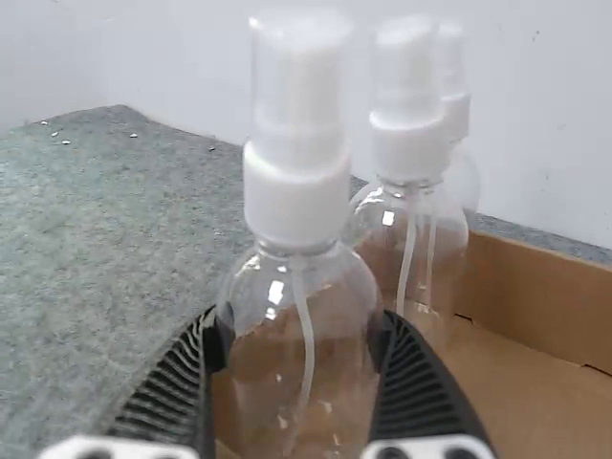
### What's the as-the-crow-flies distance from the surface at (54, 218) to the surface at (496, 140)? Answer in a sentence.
The distance separating the surface at (54, 218) and the surface at (496, 140) is roughly 323 millimetres.

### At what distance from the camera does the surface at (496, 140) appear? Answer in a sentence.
The surface at (496, 140) has a depth from the camera of 303 millimetres.

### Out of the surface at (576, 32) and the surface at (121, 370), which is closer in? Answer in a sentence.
Between the surface at (121, 370) and the surface at (576, 32), the nearer to the camera turns out to be the surface at (121, 370).

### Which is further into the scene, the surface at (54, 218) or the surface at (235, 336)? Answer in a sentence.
Of the surface at (54, 218) and the surface at (235, 336), the camera is farther from the surface at (54, 218).

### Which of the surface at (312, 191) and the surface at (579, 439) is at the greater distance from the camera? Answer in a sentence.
Comparing how far the surface at (312, 191) and the surface at (579, 439) are from the camera, the farther is the surface at (579, 439).

